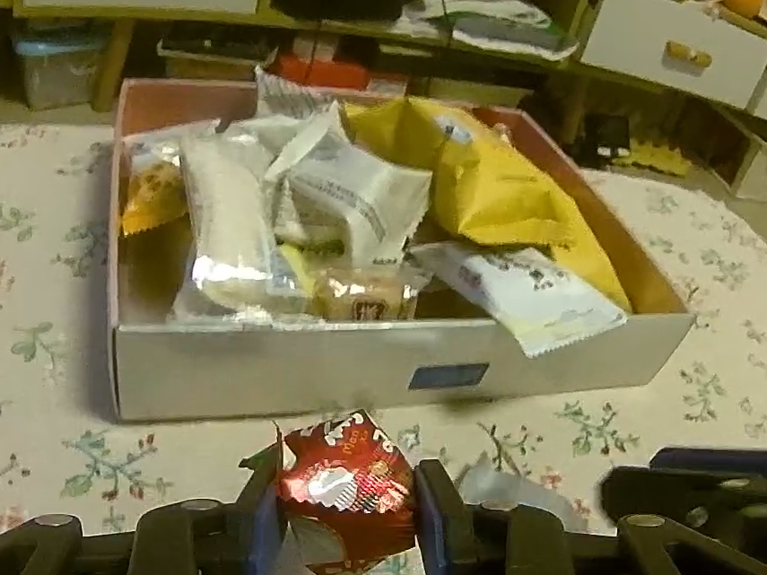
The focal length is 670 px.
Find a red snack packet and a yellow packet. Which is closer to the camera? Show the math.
Red snack packet: pixel (346, 483), depth ≈ 13.3 cm
Yellow packet: pixel (491, 196), depth ≈ 27.6 cm
Comparison: 13.3 < 27.6
Closer: red snack packet
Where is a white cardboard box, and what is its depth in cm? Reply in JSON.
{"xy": [167, 370], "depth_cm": 22.0}
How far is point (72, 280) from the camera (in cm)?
28.5
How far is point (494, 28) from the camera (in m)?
1.021
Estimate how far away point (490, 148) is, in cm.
28.9
